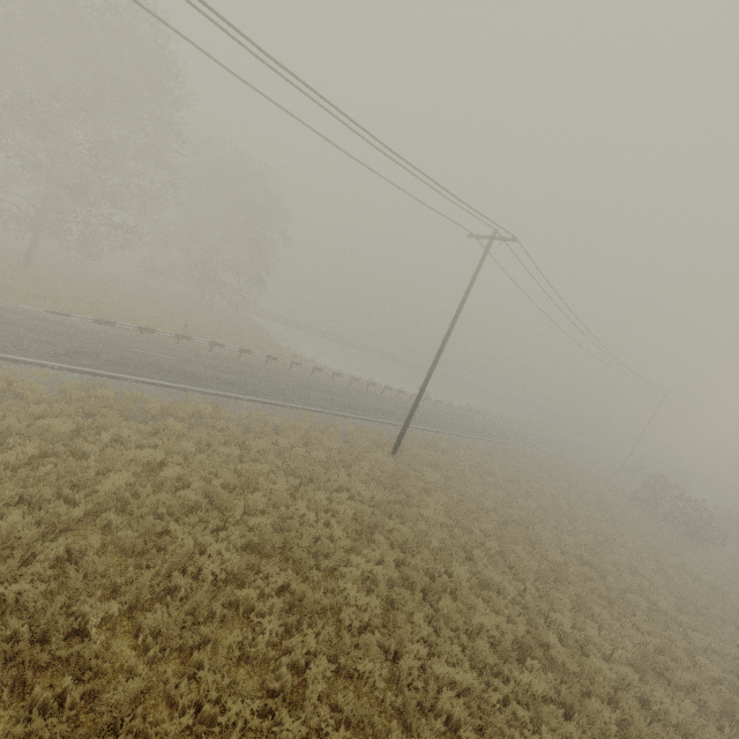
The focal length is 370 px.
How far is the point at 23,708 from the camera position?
4.74 m

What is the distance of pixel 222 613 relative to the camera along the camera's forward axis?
7020 millimetres

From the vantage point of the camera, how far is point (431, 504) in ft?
48.9

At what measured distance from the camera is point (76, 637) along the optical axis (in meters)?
5.84

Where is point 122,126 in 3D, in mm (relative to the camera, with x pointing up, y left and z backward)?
(16003, 16231, -24328)

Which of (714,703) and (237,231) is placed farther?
(237,231)

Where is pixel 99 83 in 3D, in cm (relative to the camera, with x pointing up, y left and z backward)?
(1683, 1588, -2177)

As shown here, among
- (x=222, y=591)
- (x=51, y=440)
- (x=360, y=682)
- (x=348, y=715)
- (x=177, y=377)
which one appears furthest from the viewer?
(x=177, y=377)

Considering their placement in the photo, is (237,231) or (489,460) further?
(237,231)

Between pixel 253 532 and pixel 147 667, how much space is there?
3579 millimetres

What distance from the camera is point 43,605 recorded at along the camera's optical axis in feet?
18.3

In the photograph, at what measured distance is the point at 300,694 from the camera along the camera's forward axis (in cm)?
639

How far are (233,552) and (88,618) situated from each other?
2875mm

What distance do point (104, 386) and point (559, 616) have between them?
16.5 m

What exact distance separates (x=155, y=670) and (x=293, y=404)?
15.3 m

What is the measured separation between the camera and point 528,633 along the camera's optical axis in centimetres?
1002

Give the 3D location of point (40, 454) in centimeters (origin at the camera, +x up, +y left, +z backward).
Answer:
(-212, 820, -923)

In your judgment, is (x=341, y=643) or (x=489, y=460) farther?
(x=489, y=460)

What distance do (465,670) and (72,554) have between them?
8.37 metres

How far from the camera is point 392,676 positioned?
725 cm

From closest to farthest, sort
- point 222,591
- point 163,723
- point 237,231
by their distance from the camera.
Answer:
point 163,723, point 222,591, point 237,231
